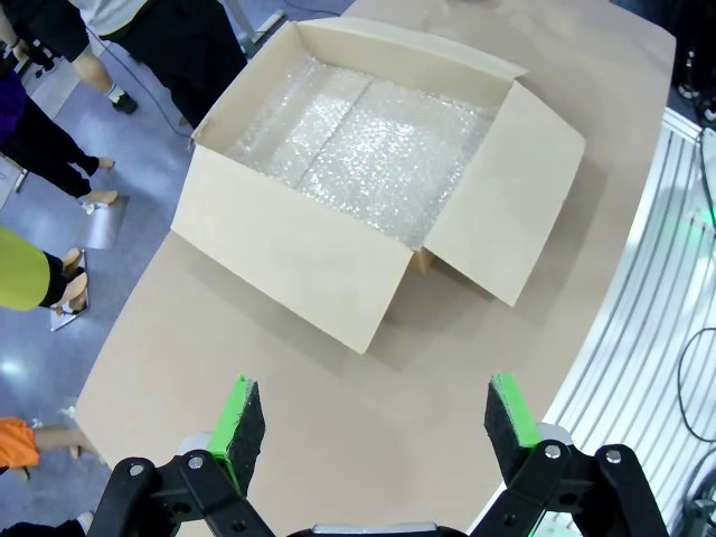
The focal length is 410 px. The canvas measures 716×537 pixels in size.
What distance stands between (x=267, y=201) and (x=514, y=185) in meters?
0.286

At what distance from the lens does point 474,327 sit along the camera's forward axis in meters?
0.472

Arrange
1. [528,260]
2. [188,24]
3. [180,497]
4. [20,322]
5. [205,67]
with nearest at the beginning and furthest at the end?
[180,497] < [528,260] < [188,24] < [205,67] < [20,322]

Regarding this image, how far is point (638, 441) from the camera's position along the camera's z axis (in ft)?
1.611

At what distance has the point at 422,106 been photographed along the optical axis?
560 mm

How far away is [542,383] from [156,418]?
533 mm

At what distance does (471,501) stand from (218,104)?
0.625m

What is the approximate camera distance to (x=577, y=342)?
43.8 cm

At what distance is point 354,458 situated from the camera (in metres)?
0.459

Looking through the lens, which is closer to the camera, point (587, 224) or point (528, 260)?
point (528, 260)

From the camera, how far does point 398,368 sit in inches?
18.81

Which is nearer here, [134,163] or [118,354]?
[118,354]

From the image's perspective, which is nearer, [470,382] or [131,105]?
[470,382]

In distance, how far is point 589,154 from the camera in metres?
0.496

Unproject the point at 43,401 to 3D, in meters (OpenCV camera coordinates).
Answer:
(-1.720, 0.691, 1.665)

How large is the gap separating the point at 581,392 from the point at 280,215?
50.3 cm

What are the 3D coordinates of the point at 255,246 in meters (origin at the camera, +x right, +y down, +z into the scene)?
(-0.125, -0.034, 0.486)

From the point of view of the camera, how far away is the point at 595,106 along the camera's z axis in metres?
0.513

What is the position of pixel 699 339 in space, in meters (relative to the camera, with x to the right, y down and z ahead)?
(0.583, 0.111, 0.508)

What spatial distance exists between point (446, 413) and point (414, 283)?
0.164 metres

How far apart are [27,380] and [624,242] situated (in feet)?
8.795

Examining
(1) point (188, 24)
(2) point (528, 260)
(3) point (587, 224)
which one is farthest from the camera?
(1) point (188, 24)

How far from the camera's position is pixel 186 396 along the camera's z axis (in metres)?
0.526
